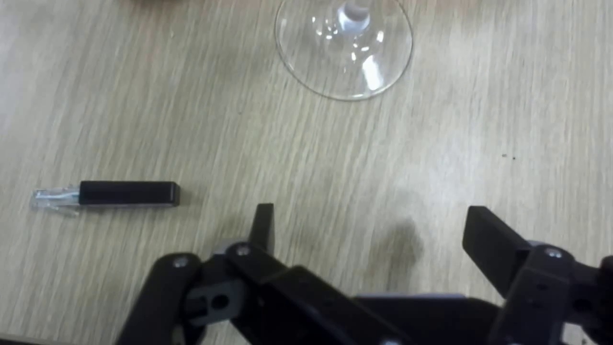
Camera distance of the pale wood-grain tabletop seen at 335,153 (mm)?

About 174 mm.

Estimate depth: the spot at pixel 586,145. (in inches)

Maybe 7.4 in.

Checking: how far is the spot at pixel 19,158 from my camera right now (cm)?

It's about 15.9 cm away.

